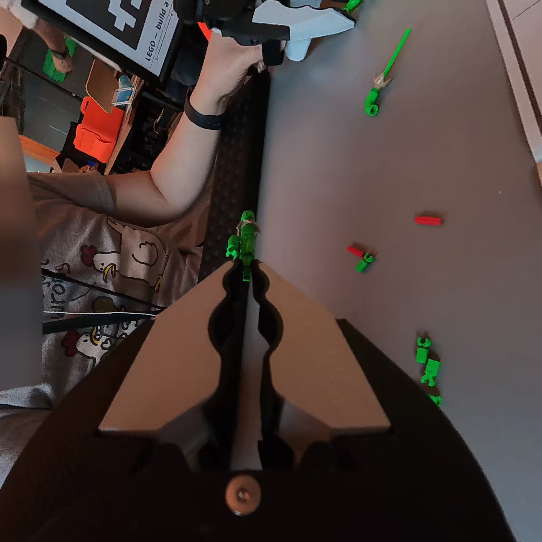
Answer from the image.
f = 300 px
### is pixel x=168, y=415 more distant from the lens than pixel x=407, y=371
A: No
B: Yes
A

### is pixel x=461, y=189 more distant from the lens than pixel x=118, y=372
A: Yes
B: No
A

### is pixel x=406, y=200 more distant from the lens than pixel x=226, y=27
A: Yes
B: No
B

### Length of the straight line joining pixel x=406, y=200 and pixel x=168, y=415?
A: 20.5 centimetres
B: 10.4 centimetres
A

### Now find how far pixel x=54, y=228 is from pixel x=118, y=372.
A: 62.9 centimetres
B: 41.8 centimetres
B

